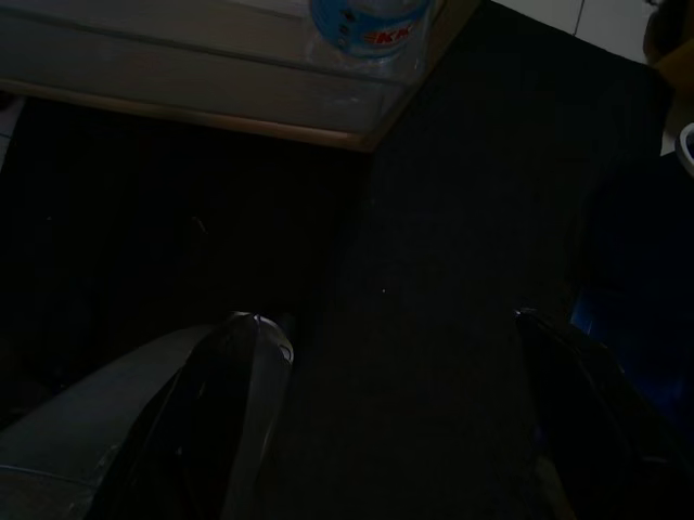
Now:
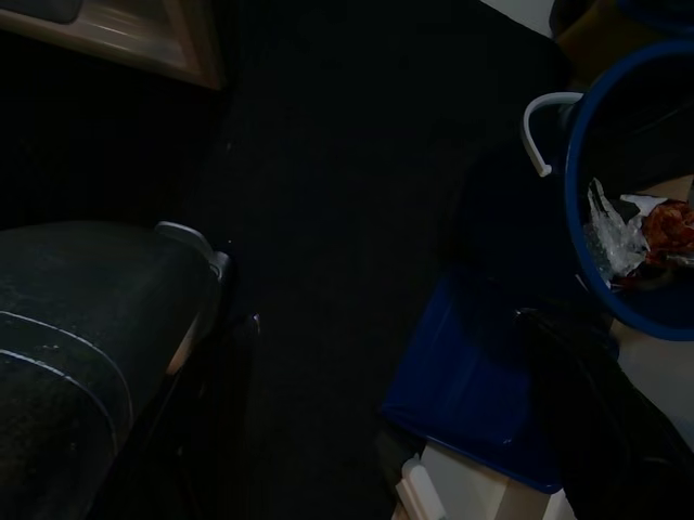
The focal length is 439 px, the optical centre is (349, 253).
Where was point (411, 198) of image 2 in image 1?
[543, 232]
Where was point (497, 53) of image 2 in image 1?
[601, 86]
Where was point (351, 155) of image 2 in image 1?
[486, 198]
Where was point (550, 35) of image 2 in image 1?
[646, 61]
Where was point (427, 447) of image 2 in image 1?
hidden
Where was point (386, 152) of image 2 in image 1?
[516, 191]
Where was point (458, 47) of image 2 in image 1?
[566, 85]
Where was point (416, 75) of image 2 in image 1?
[533, 116]
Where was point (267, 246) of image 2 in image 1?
[423, 293]
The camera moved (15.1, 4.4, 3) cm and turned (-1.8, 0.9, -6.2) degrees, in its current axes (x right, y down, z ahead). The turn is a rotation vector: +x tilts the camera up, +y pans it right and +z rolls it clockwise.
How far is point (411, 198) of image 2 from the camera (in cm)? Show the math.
Same point in image 1: (543, 232)
Lens distortion: small
With the camera's turn undone = (543, 232) rotated by (1.8, -0.9, 6.2) degrees = (537, 239)
Disparity in x = 537 - 411 = 126 px
Pixels from centre = 537 - 349 = 188 px
Depth = (focal length * move right - pixels from centre * move ahead) / disparity = (439 * 15.1 - 188 * 3) / 126 = (6628.9 - 564) / 126 = 6064.9 / 126 = 48.1 cm
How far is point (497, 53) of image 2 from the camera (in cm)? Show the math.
Same point in image 1: (601, 86)
Lens distortion: small
With the camera's turn undone = (601, 86) rotated by (1.8, -0.9, 6.2) degrees = (612, 100)
Disparity in x = 612 - 497 = 115 px
Pixels from centre = 612 - 349 = 263 px
Depth = (focal length * move right - pixels from centre * move ahead) / disparity = (439 * 15.1 - 263 * 3) / 115 = (6628.9 - 789) / 115 = 5839.9 / 115 = 50.8 cm
